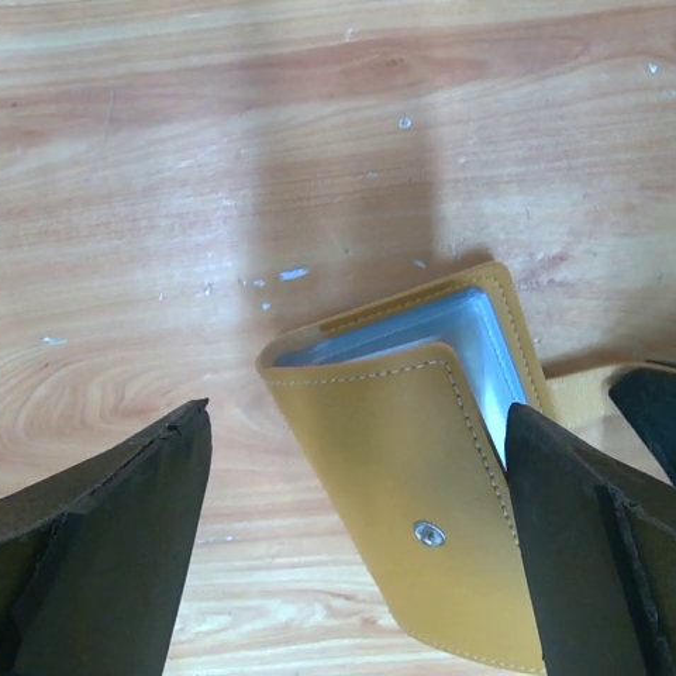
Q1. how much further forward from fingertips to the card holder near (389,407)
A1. 0.9cm

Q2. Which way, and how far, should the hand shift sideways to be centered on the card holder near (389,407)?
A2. Right 0.9cm

